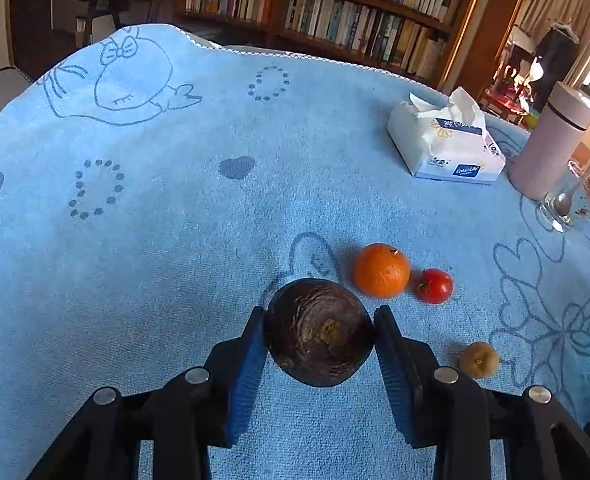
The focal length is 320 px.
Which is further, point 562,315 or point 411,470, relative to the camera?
point 562,315

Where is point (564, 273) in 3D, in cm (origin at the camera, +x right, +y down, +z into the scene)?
(29.8, 4.0, 26.3)

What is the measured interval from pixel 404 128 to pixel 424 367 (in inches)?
11.88

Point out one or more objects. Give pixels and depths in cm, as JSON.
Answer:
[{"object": "table", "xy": [115, 253], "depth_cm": 20.0}]

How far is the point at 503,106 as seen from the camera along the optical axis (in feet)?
7.116

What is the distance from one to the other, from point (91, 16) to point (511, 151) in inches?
123.25

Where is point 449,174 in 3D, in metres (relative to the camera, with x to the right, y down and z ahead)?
(0.165, -0.071, 0.312)

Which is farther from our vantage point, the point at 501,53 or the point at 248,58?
the point at 501,53

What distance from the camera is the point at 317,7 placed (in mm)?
1165

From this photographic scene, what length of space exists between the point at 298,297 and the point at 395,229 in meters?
0.173

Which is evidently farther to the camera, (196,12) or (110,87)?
(196,12)

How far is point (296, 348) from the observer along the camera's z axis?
0.339 ft

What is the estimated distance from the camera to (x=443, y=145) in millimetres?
293

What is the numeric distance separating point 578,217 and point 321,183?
33.7cm

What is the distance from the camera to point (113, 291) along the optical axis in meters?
0.184

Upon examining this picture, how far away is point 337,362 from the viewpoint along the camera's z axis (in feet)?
0.346

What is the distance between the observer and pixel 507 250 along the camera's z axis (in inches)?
10.54

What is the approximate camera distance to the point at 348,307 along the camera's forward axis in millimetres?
112
